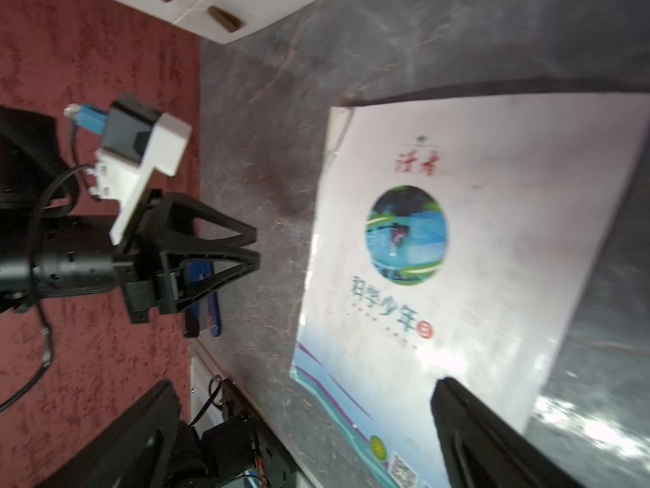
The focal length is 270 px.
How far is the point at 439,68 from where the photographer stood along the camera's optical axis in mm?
187

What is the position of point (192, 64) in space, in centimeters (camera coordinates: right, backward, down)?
(-28.1, -55.3, -35.3)

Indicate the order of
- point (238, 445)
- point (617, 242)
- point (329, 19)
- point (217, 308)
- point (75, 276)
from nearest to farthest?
point (617, 242) < point (75, 276) < point (329, 19) < point (238, 445) < point (217, 308)

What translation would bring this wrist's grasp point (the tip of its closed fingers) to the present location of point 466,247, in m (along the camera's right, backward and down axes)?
(0.093, -0.080, -0.048)

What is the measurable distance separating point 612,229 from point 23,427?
2.633 ft

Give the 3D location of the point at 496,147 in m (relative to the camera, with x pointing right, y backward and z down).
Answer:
(0.096, -0.163, -0.051)

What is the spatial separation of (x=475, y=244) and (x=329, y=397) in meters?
0.20

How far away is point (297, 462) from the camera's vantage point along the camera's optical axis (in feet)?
1.08

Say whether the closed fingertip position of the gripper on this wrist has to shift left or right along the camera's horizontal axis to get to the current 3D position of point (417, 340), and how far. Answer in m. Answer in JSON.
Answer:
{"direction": "right", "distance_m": 0.072}

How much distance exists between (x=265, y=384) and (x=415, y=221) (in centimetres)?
30.6

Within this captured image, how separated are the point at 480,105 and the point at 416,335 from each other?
0.472 feet

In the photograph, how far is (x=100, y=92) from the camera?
457 millimetres

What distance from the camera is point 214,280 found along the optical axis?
0.24 metres

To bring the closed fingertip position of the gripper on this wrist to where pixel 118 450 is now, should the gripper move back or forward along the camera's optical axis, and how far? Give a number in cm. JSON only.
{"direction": "back", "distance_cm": 3.2}

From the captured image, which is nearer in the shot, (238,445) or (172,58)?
(238,445)

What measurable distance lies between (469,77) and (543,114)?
48 mm

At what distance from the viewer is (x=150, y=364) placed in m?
0.58

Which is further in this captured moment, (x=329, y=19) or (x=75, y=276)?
(x=329, y=19)

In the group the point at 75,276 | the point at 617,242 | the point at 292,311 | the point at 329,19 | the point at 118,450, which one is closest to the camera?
the point at 118,450

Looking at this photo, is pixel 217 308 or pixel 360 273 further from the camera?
pixel 217 308

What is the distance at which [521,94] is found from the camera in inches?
6.14

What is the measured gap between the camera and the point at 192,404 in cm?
64.6

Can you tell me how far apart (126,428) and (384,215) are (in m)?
0.19

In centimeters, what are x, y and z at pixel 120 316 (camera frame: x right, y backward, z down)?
(-42.2, -52.9, 13.8)

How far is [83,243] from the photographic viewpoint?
0.642 feet

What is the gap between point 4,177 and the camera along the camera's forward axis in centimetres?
17.3

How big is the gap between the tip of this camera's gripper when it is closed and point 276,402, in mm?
309
